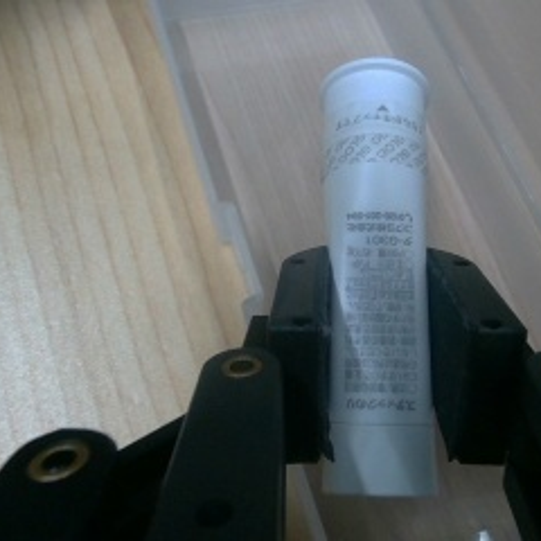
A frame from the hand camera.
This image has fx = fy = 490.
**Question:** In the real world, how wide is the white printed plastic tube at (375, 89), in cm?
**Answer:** 1.7 centimetres

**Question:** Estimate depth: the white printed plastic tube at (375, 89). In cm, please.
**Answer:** 10.2 centimetres

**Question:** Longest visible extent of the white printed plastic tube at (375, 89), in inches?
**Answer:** 3.3 inches

